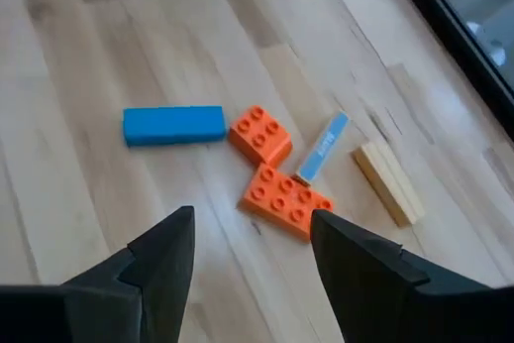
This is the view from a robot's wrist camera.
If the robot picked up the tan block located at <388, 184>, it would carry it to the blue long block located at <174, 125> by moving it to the left in the frame.
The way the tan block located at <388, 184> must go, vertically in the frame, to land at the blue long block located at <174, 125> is up.
